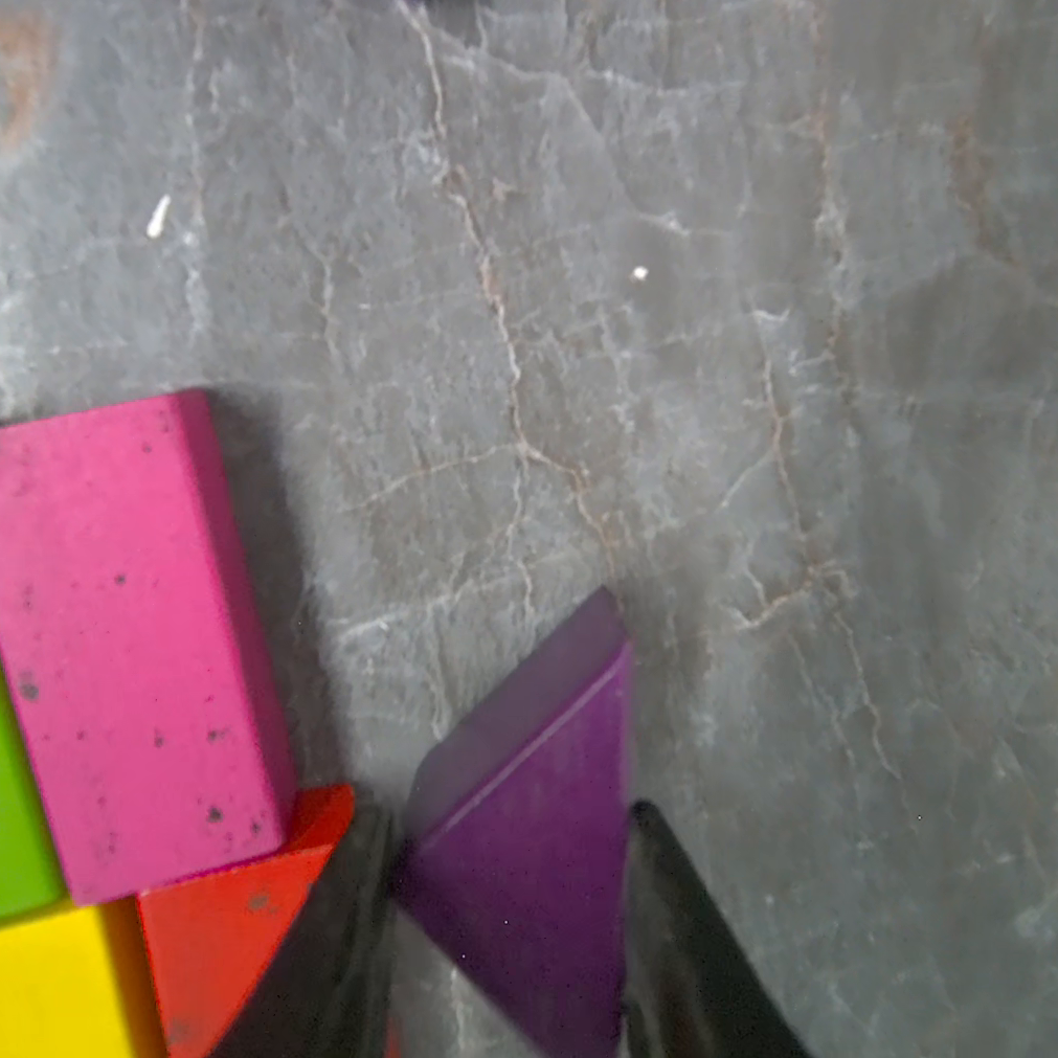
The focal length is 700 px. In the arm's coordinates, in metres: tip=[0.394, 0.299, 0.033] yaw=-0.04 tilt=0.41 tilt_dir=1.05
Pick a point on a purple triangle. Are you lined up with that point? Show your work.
Purple triangle: at (531, 857)
Going straight down, the gripper lands at: (507, 837)
Gap right in the picture ≈ 0.001 m
Gap up in the picture ≈ 0.004 m
Picture right, in the arm's axes = (cos(yaw), sin(yaw)) = (cos(-0.04), sin(-0.04)) = (0.999, -0.040)
Picture up, in the arm's axes = (-sin(yaw), cos(yaw)) = (0.040, 0.999)
Move = gap right * picture right + gap up * picture up = 0.001 * (0.999, -0.040) + 0.004 * (0.040, 0.999) = (0.001, 0.004) m
Target = tip + move = (0.394, 0.299) + (0.001, 0.004) = (0.395, 0.303) m
Length of the move = sqrt(0.001^2 + 0.004^2) = 0.004 m
Lined up (within 0.02 m)? 0.004 < 0.02, so yes
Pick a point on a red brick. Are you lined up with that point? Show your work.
Red brick: at (237, 910)
Going straight down, the gripper lands at: (507, 837)
Gap right in the picture ≈ -0.037 m
Gap up in the picture ≈ -0.012 m
Picture right, in the arm's axes = (cos(yaw), sin(yaw)) = (cos(-0.04), sin(-0.04)) = (0.999, -0.040)
Picture up, in the arm's axes = (-sin(yaw), cos(yaw)) = (0.040, 0.999)
Move = gap right * picture right + gap up * picture up = -0.037 * (0.999, -0.040) + (-0.012) * (0.040, 0.999) = (-0.037, -0.011) m
Target = tip + move = (0.394, 0.299) + (-0.037, -0.011) = (0.357, 0.288) m
Length of the move = sqrt((-0.037)^2 + (-0.011)^2) = 0.039 m
Lined up (within 0.02 m)? 0.039 >= 0.02, so no
